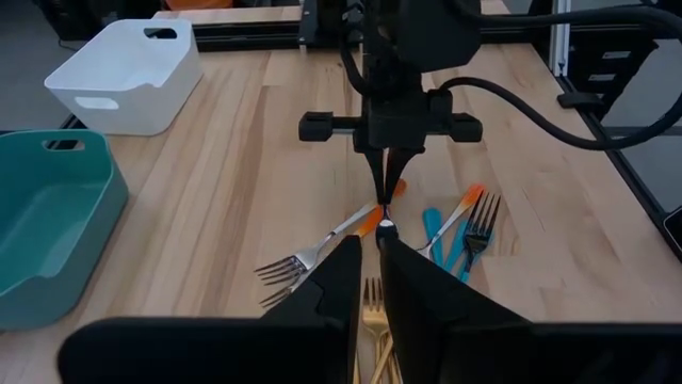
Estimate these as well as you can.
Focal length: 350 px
To narrow the gripper's gap from the dark fork at (484, 213), is a move to the left or to the right needed? Answer in JSON.
Answer: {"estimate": "right"}
Seen in this image, does the gripper lie right or left of the blue handle at (432, 218)? Answer in JSON.
Answer: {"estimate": "left"}
Would the fingertips end up beyond the dark fork at (484, 213) if the gripper moved forward exactly 100 mm? Answer in JSON.
Answer: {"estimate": false}
